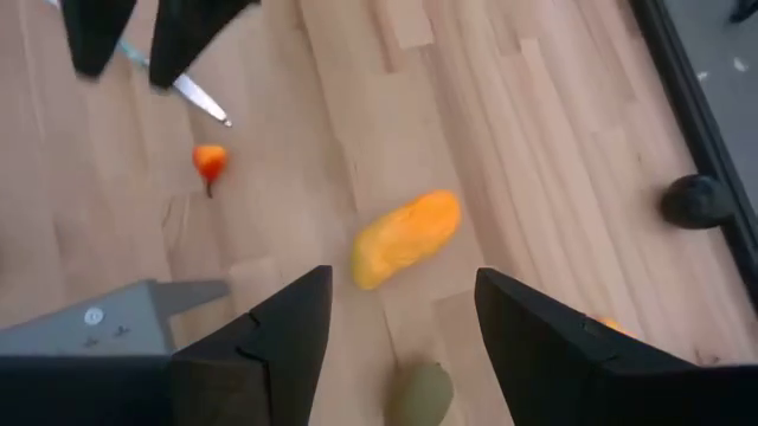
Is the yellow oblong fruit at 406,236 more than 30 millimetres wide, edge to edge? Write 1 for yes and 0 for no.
1
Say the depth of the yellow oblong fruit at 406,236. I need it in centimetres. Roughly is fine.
34
